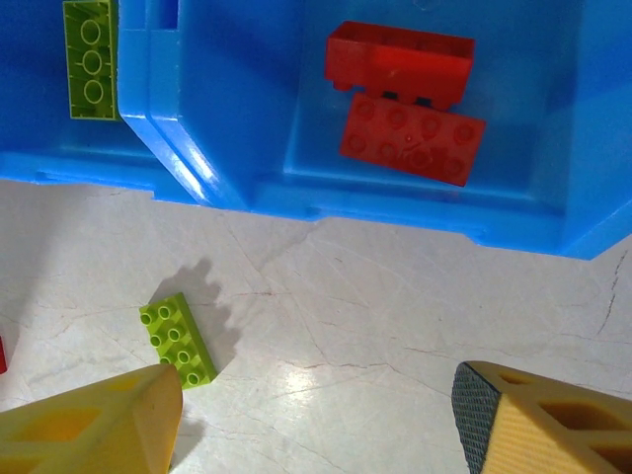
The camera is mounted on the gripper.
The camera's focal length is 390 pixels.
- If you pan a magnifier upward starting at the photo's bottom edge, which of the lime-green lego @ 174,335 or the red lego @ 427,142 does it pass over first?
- The lime-green lego
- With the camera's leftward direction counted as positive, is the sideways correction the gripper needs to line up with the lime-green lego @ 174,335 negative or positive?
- Positive
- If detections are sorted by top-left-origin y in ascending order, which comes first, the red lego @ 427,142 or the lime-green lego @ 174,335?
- The red lego
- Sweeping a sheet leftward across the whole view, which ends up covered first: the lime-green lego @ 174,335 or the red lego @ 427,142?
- The red lego
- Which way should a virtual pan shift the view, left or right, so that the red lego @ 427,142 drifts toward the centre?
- Right
